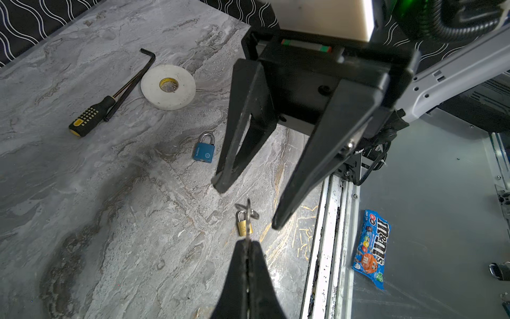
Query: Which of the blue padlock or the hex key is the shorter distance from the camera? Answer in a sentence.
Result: The blue padlock is nearer the lens.
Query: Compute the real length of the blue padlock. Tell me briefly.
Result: 6.8 centimetres, roughly.
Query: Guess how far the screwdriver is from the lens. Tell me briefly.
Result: 33.8 centimetres from the camera.
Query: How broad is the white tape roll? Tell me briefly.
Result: 12.2 centimetres
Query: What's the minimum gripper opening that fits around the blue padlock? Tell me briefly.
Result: About 4.1 centimetres across.
